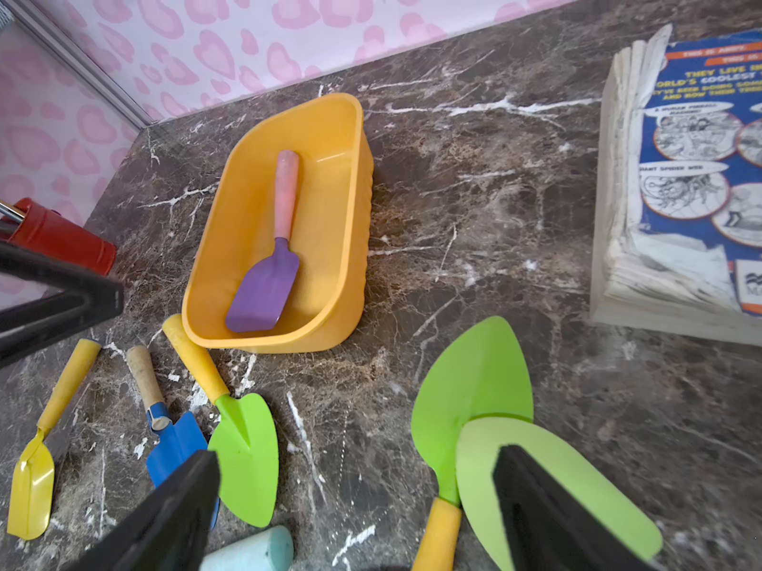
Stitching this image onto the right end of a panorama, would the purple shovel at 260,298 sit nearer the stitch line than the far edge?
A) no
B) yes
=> B
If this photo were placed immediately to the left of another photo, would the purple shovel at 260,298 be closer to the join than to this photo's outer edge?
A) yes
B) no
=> B
